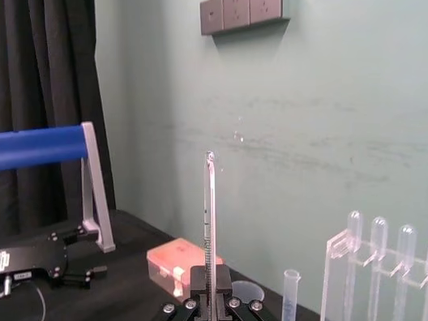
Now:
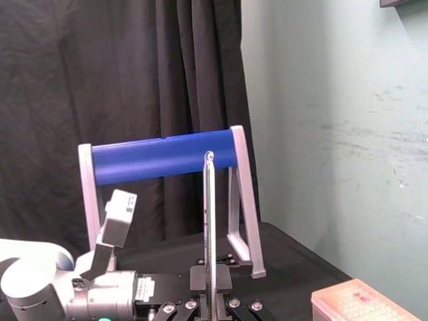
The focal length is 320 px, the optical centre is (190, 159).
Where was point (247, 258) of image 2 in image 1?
[99, 237]
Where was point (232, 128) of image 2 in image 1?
[82, 124]
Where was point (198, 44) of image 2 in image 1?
[51, 44]
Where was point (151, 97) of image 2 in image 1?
[0, 93]
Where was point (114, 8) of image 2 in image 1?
out of view
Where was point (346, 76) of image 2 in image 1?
[182, 85]
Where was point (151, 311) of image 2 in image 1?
[7, 278]
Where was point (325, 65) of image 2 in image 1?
[167, 74]
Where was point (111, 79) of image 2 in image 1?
out of view
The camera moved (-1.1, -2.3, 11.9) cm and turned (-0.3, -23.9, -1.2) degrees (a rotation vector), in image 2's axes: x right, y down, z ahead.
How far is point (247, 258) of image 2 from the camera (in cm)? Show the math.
In image 1: (99, 237)
Lens distortion: small
Without the rotation = (99, 237) rotated by (0.3, 23.9, 1.2) degrees = (234, 232)
Parallax in y = 232 − 258 = -26 px
Pixels from centre = 232 − 159 = 73 px
Depth = (focal length × move down − pixels from centre × move ahead) ÷ parallax = (320 × (-2.3) − 73 × 11.9) ÷ (-26) = (-736 − 868.7) ÷ (-26) = -1604.7 ÷ (-26) = 61.7 cm
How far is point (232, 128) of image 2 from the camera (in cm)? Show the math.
In image 1: (82, 124)
Lens distortion: small
Without the rotation = (82, 124) rotated by (0.3, 23.9, 1.2) degrees = (220, 123)
Parallax in x = 220 − 232 = -12 px
Pixels from centre = 220 − 190 = 30 px
Depth = (focal length × move right − pixels from centre × move ahead) ÷ parallax = (320 × (-1.1) − 30 × 11.9) ÷ (-12) = (-352 − 357) ÷ (-12) = -709 ÷ (-12) = 59.1 cm
